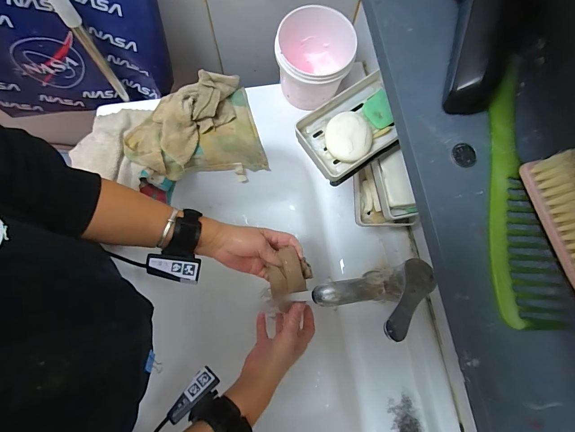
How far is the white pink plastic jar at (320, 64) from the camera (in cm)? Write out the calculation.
Opposite edges: (314, 4), (314, 109)
Physical size ≈ 17.9 cm
Apparent size = 109 - 4 = 105 px
Focal length ≈ 310 px
Distance from the camera = focal length * physical size / apparent size = 310 * 17.9 / 105 = 52.8 cm
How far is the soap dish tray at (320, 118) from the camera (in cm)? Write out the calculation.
Opposite edges: (298, 141), (382, 79)
Physical size ≈ 12.0 cm
Apparent size = sqrt((382 - 298)^2 + (141 - 79)^2) = 104 px
Distance from the camera = focal length * physical size / apparent size = 310 * 12.0 / 104 = 35.8 cm
